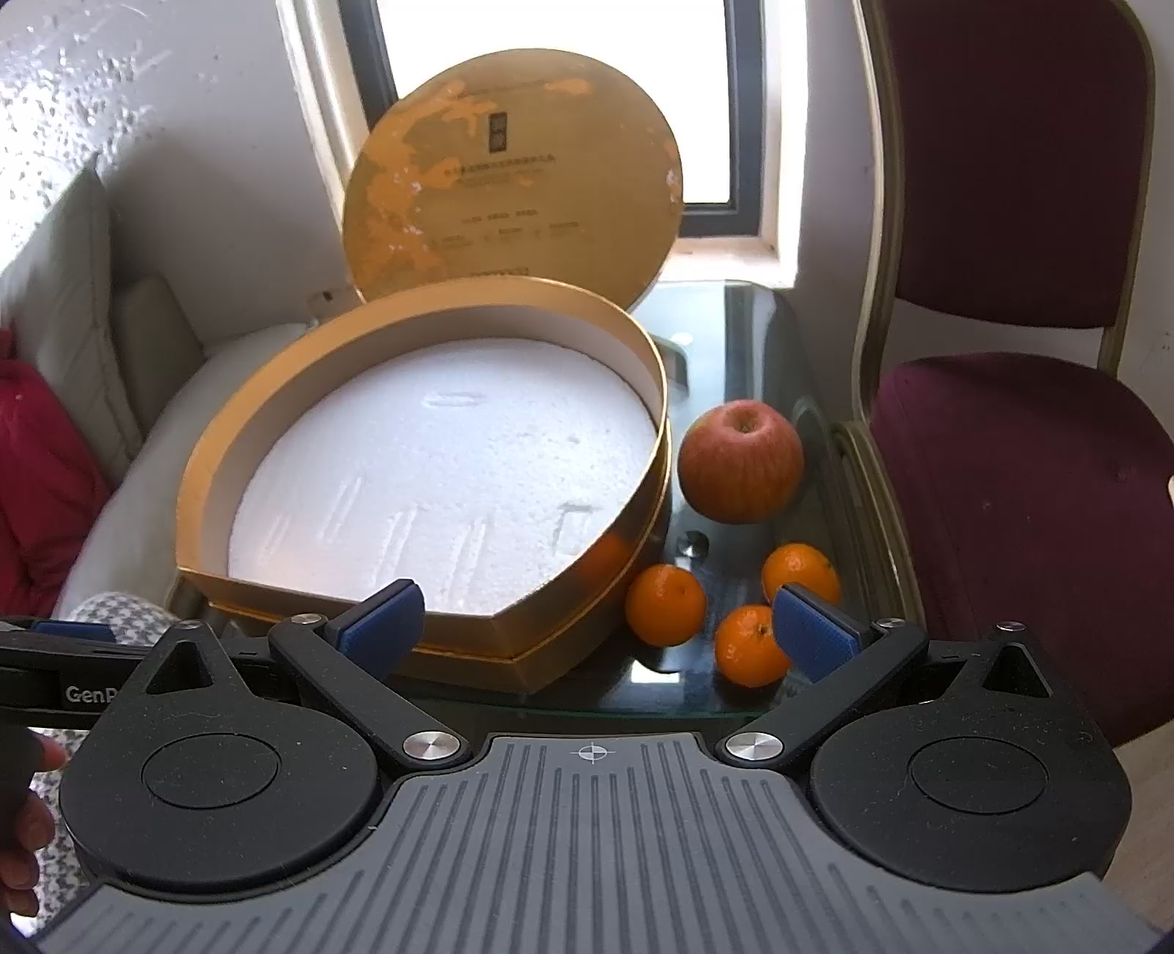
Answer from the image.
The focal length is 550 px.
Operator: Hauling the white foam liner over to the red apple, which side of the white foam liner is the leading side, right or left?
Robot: right
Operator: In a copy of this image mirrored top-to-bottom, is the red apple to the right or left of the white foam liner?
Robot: right
